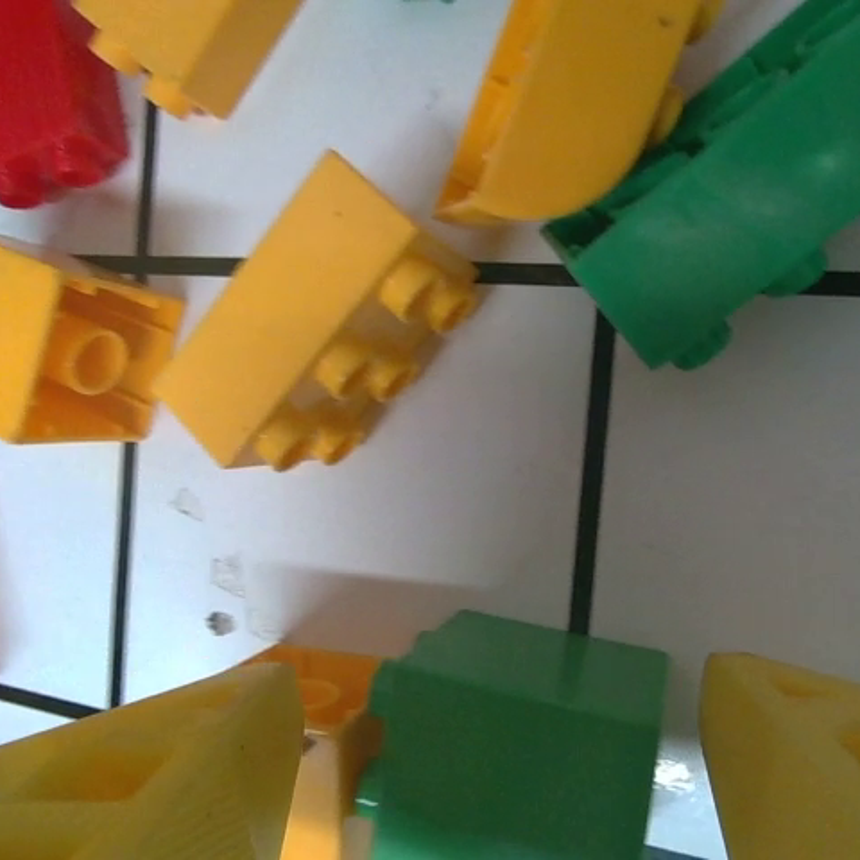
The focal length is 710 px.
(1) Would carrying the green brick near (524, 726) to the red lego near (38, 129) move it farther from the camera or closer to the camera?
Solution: Farther
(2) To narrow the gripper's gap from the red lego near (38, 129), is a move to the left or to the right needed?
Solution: Left
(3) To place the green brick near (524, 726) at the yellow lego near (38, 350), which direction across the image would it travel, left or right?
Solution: Left
